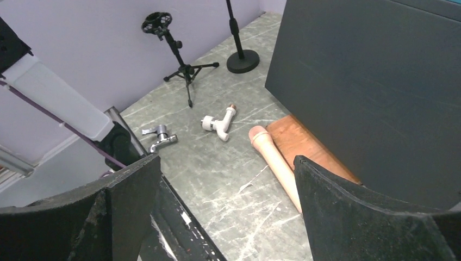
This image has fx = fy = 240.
In image coordinates, the peach microphone at pixel (260, 137) lies on the following side of the gripper: right.
The gripper backs away from the wooden board at pixel (295, 141) by moving to the left.
